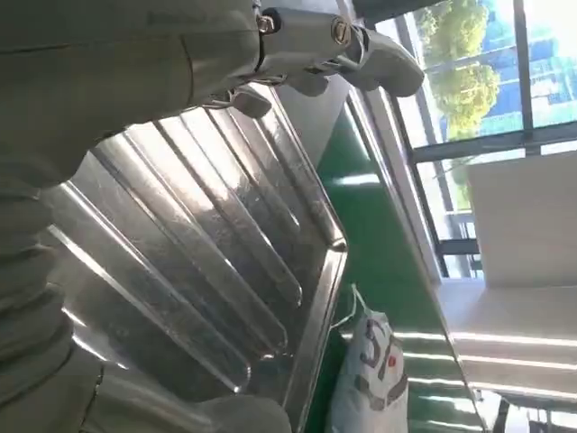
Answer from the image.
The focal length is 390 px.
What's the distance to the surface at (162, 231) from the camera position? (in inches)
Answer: Roughly 7.2 in.
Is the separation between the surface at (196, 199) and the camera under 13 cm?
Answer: No.
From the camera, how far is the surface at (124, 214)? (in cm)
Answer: Roughly 16.9 cm.
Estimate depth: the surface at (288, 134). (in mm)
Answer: Roughly 273 mm.
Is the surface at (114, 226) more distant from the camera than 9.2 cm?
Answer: Yes.
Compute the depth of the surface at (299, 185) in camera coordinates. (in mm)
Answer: Roughly 282 mm.
